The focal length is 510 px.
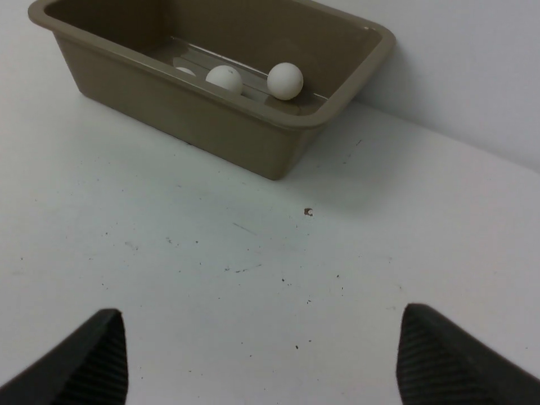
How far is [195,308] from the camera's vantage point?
1.178 feet

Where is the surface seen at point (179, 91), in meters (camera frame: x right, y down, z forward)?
(-0.078, -0.095, 0.439)

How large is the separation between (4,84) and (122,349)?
0.50m

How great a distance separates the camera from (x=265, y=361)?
0.34 m

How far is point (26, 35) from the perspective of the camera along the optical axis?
608 mm

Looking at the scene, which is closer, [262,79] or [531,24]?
[531,24]

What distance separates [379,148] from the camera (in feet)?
1.79

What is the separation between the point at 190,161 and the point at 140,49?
20.8 centimetres

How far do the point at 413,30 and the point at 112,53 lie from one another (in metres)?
0.31

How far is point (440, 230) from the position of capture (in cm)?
46.2

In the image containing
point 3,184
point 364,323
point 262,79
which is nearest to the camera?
point 364,323

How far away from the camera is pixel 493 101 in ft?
1.78

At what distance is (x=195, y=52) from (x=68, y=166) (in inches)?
10.06

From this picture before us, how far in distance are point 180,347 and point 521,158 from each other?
424mm

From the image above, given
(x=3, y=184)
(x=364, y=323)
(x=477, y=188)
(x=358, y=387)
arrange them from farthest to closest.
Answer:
(x=477, y=188), (x=3, y=184), (x=364, y=323), (x=358, y=387)

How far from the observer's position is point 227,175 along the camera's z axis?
47.2 centimetres

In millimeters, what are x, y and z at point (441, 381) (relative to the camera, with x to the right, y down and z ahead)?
(32, 34, 98)

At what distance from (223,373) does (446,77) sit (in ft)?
1.29

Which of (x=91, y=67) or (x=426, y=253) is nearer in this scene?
(x=426, y=253)

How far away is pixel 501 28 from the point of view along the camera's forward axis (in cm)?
50.1

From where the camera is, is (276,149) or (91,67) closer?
(276,149)

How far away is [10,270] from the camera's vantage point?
358mm

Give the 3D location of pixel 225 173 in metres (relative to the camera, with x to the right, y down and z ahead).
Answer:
(-0.042, -0.027, 0.475)
